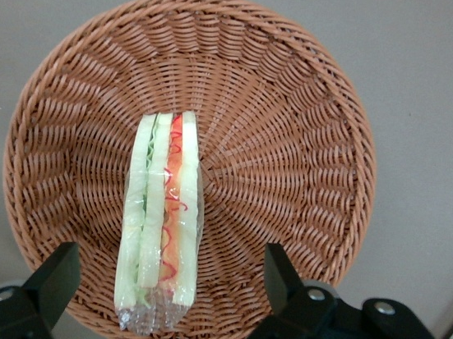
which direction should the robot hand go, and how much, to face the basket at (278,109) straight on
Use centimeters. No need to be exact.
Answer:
right by 8 and up by 6
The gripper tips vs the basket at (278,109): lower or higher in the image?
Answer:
Lower
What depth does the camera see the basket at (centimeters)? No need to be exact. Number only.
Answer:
28
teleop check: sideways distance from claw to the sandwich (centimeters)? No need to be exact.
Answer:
left by 1
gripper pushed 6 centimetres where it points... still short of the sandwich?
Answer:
No
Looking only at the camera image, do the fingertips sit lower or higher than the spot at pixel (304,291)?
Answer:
Higher
